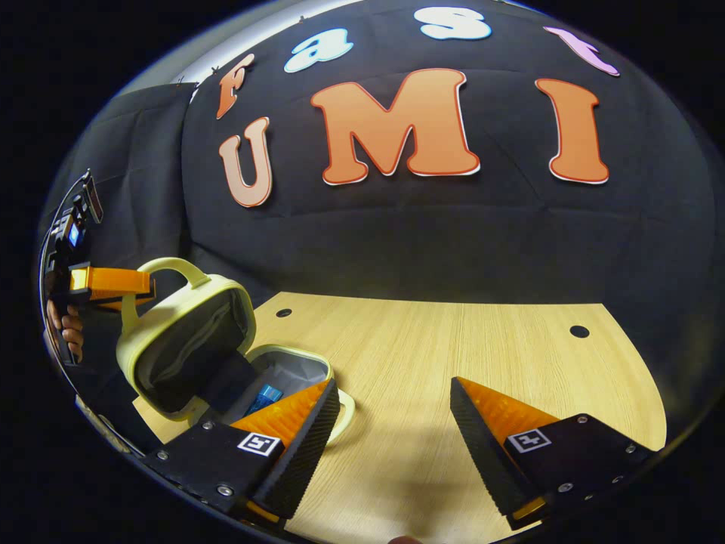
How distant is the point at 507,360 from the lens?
1.302 feet

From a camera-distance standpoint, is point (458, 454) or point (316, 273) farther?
point (316, 273)

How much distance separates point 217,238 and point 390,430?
979 mm

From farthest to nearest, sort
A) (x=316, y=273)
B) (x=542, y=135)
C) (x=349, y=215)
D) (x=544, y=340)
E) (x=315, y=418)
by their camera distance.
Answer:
(x=316, y=273) → (x=349, y=215) → (x=544, y=340) → (x=542, y=135) → (x=315, y=418)

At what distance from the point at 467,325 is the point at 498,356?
13.5 centimetres

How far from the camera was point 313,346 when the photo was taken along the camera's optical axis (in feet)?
1.875

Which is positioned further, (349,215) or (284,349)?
(349,215)

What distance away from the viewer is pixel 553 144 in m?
0.323

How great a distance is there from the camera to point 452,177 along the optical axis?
0.459 m

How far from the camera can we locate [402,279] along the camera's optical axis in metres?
0.664

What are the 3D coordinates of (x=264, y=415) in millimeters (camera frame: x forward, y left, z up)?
(95, 52, -81)

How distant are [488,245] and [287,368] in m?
0.553

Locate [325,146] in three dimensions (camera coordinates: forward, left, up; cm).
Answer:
(53.1, 10.3, 35.8)

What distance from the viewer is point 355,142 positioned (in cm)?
49.7

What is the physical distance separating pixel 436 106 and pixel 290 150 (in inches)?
15.73

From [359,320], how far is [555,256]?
1.806 feet

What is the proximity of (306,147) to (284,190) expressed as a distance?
15.7cm

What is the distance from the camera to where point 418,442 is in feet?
0.915

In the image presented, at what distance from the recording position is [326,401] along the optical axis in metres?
0.120

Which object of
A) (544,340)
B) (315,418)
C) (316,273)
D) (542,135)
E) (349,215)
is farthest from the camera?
(316,273)

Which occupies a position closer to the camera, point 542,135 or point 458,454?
point 458,454

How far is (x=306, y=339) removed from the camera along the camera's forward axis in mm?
604

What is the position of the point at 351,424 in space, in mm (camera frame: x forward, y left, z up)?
(336, 27, -292)
